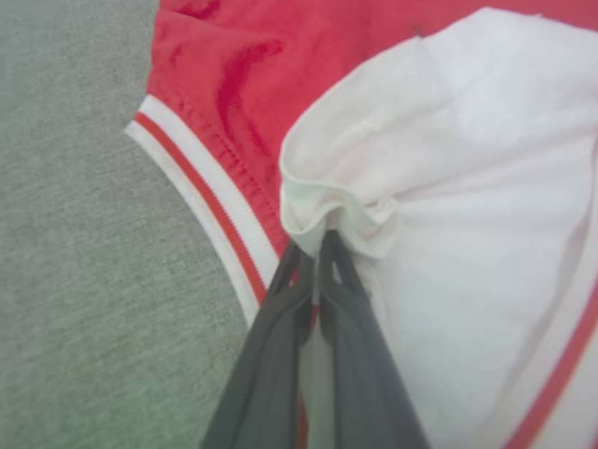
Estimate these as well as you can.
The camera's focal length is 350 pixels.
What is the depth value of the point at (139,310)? roughly 3.9 in
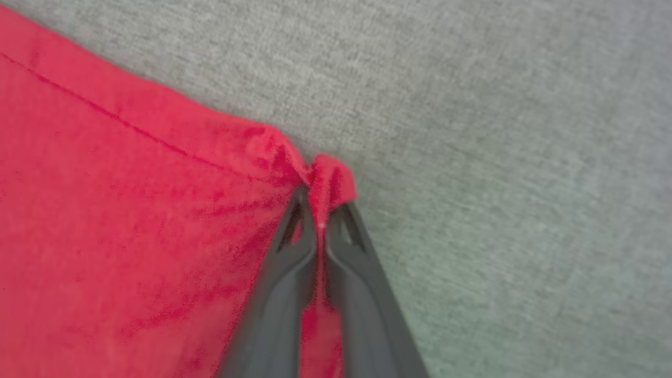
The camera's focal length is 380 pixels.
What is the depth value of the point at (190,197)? roughly 3.7 in
